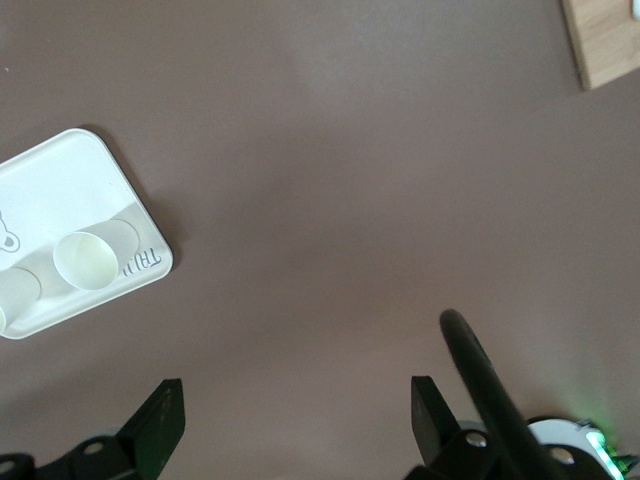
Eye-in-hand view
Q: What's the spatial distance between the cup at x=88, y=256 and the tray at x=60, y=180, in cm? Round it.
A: About 11 cm.
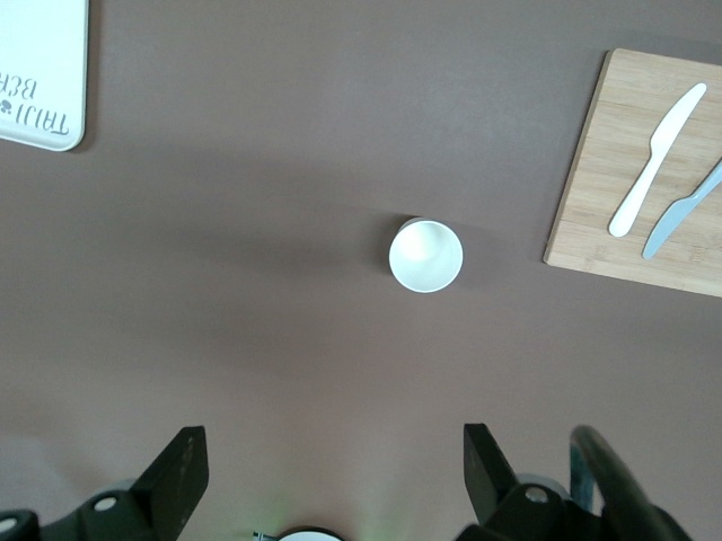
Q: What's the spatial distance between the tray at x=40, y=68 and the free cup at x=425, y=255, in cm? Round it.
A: About 49 cm.
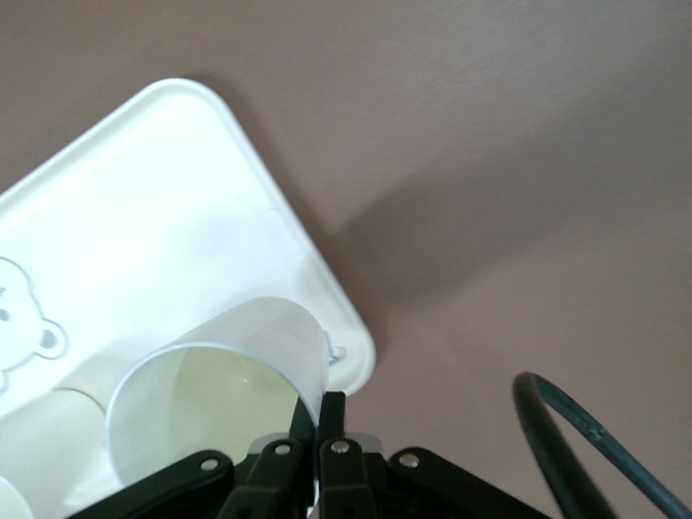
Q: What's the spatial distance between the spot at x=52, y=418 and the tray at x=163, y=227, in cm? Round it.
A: About 14 cm.
